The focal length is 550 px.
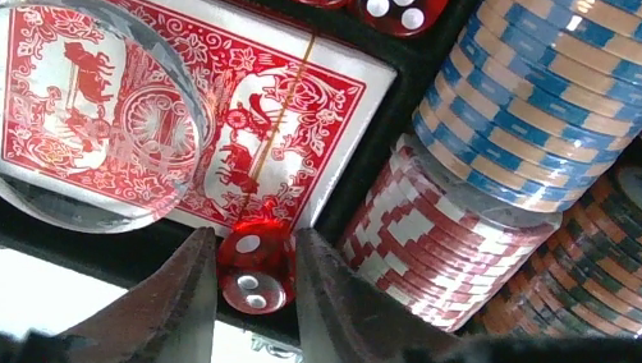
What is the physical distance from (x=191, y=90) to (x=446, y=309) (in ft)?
0.259

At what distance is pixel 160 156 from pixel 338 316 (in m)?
0.069

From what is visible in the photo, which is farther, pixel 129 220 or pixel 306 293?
pixel 129 220

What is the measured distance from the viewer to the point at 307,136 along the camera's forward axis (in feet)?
0.435

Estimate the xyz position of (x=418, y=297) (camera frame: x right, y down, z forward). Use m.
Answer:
(0.022, 0.027, 0.133)

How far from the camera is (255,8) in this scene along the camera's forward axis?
0.120 metres

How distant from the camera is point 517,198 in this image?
0.114m

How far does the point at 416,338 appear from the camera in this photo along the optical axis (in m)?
0.077

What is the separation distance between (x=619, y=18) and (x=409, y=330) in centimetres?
6.0

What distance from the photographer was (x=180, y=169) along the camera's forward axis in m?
0.136

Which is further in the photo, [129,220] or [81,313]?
[81,313]

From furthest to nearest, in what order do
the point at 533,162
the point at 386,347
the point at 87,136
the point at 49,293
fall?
the point at 49,293
the point at 87,136
the point at 533,162
the point at 386,347

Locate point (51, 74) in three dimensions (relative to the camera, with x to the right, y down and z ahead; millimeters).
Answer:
(-63, -25, 121)

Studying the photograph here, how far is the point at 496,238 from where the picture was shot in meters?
0.119

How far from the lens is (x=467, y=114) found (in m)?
0.111

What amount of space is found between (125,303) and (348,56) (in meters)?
0.068

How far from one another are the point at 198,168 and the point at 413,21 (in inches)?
2.46

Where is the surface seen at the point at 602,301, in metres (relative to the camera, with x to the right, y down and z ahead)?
(0.063, 0.027, 0.133)

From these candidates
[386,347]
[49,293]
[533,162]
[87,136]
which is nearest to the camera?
[386,347]

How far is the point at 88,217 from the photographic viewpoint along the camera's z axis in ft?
0.471

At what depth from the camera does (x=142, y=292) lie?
0.095m

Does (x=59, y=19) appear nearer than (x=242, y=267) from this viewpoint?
Yes

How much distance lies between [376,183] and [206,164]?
43 mm
